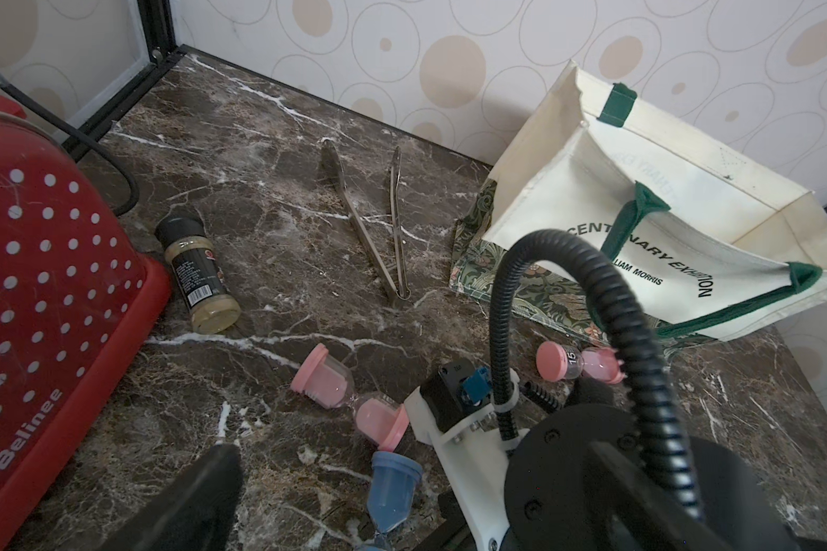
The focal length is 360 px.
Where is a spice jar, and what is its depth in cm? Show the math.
Pixel: (197, 271)
Opposite edges: (175, 214), (221, 331)
Size in the image = √((221 - 175)² + (331 - 214)²) = 126 px
Real size ≈ 11.3 cm
Depth = focal length × real size / size in the image = 360 × 11.3 / 126 = 32.3 cm
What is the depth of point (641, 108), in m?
0.40
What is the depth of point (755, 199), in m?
0.42
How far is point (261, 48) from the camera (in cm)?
55.7
